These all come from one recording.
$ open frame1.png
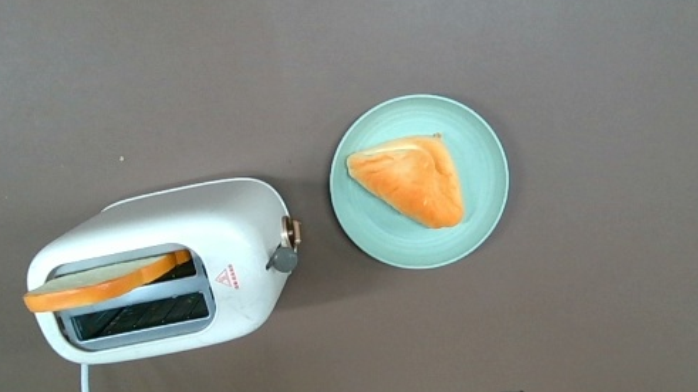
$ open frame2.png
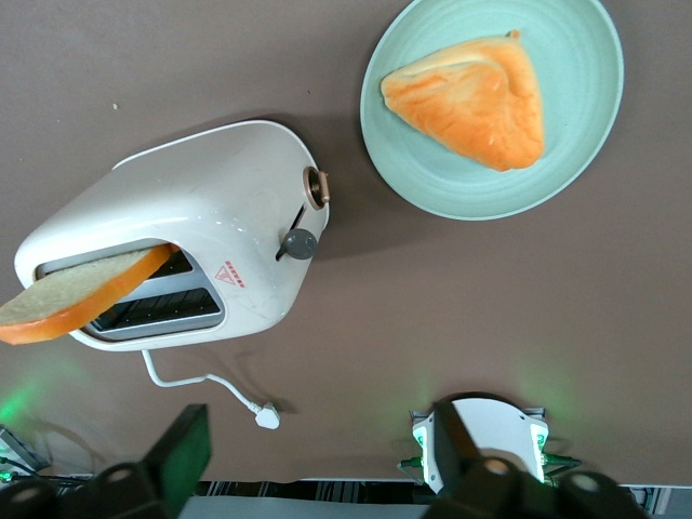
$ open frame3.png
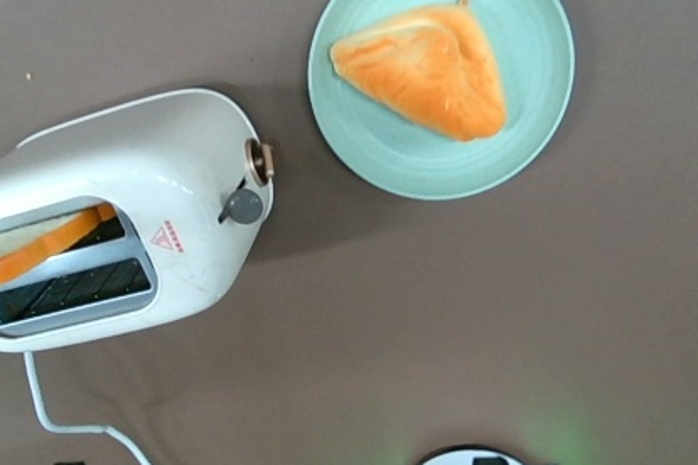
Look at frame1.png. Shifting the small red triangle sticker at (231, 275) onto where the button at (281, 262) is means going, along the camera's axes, 4.2 cm to the right, 1.1 cm up and 1.8 cm forward.
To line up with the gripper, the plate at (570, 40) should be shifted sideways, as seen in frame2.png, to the left.
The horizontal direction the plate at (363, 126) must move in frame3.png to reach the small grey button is left.
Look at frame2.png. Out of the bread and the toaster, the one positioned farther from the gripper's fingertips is the bread.
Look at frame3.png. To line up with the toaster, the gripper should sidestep left.
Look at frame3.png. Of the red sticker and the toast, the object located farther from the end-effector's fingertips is the toast.
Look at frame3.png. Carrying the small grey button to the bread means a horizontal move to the left in the frame.
